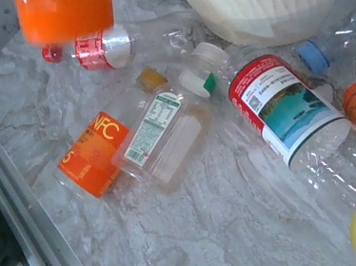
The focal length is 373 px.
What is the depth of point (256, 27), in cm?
38.5
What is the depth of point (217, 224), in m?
0.348
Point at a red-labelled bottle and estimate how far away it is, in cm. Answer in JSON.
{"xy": [287, 108], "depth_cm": 30.6}
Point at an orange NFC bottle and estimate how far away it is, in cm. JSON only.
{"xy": [92, 155], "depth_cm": 38.1}
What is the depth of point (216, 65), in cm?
38.6
